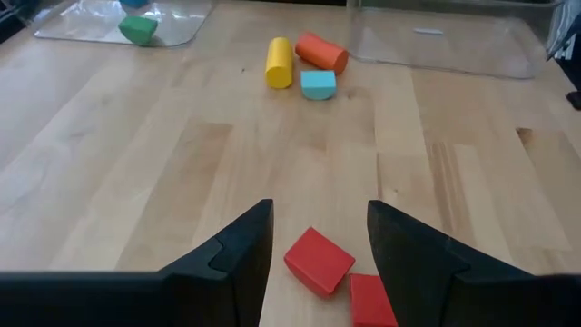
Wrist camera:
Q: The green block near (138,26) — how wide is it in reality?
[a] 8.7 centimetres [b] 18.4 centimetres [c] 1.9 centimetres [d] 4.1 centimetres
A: [d]
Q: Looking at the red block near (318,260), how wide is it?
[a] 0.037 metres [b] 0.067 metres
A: [a]
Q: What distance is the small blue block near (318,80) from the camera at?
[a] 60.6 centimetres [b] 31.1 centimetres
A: [b]
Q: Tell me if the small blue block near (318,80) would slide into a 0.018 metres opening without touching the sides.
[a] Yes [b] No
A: [b]
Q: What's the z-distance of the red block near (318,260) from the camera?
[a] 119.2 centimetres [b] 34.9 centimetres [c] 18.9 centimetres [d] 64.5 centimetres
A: [c]
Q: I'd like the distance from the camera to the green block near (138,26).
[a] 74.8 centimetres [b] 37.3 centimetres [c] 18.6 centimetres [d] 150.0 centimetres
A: [b]
